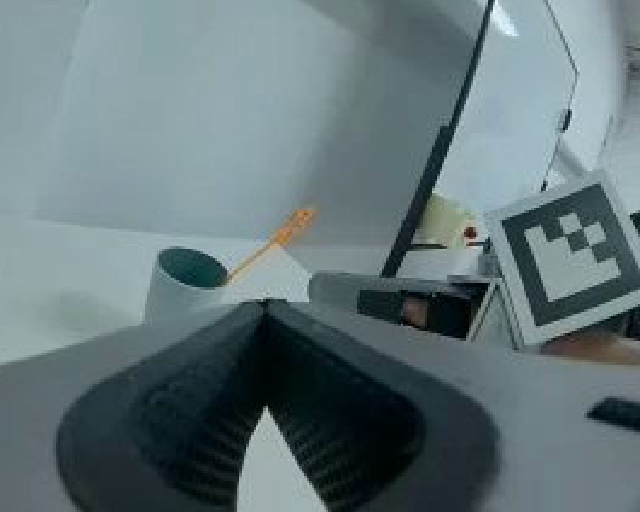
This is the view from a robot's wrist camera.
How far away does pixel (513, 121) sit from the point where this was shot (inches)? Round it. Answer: ~43 inches
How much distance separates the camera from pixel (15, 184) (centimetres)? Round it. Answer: ~43 centimetres
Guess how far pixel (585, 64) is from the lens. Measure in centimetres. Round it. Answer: ~209 centimetres
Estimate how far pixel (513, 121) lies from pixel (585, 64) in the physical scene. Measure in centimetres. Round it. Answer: ~180 centimetres
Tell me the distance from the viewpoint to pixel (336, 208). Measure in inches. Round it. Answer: ~48 inches
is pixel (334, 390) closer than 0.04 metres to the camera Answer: No
